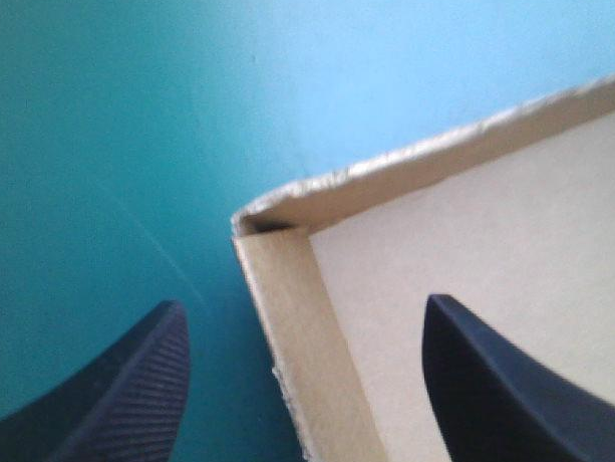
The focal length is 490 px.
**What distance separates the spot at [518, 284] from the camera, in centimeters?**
around 26.6 cm

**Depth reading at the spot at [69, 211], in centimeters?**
around 28.2 cm

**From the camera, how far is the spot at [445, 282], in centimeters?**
around 26.9 cm

